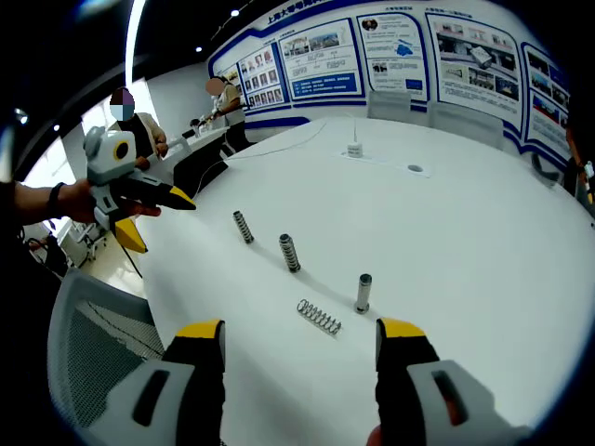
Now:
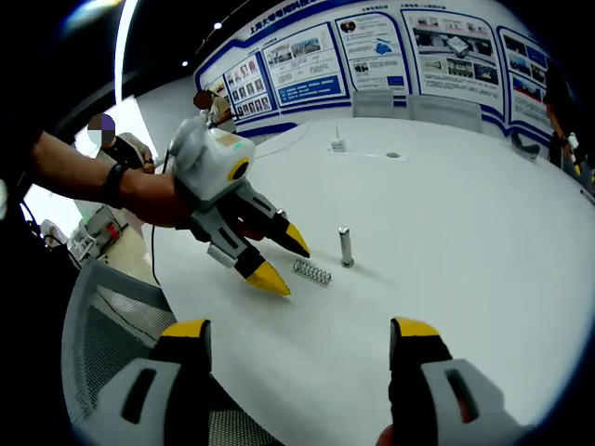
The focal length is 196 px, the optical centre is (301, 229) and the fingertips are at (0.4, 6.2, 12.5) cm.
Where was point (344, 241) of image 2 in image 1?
[363, 289]
